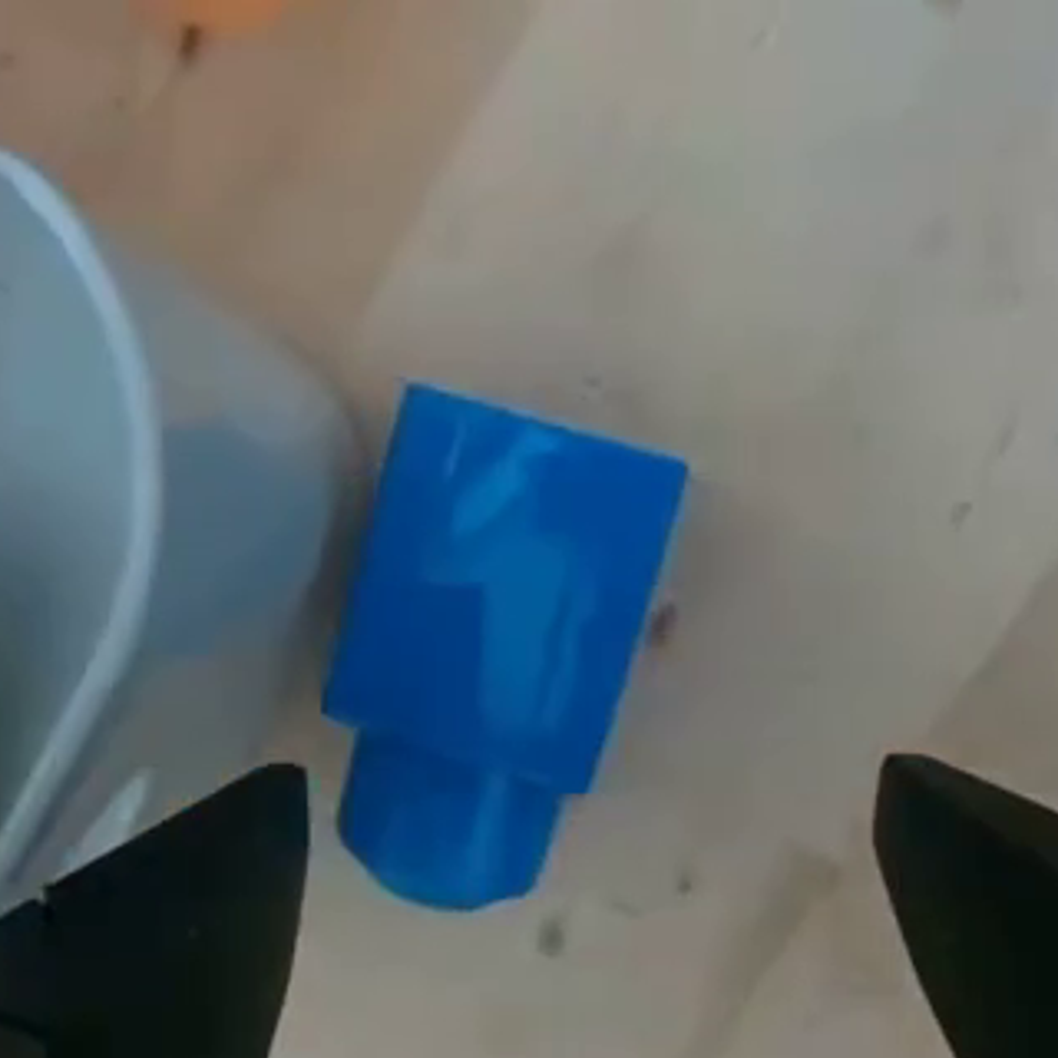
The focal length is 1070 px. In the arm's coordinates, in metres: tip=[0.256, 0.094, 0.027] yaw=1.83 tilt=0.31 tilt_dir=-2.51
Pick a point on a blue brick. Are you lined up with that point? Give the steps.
Blue brick: pixel (507, 679)
Where the gripper would land: (588, 780)
Offset right in the image ≈ -0.008 m
Offset up in the image ≈ 0.012 m
Image right, in the arm's axes = (cos(yaw), sin(yaw)) = (cos(1.83), sin(1.83)) = (-0.256, 0.967)
Image up, in the arm's axes = (-sin(yaw), cos(yaw)) = (-0.967, -0.256)
Move = offset right × image right + offset up × image up = -0.008 × (-0.256, 0.967) + 0.012 × (-0.967, -0.256) = (-0.010, -0.011) m
Goal = tip + move = (0.256, 0.094) + (-0.010, -0.011) = (0.246, 0.083) m
Distance to move = √((-0.010)² + (-0.011)²) = 0.015 m
Lined up (within 0.02 m)? 0.015 < 0.02, so yes
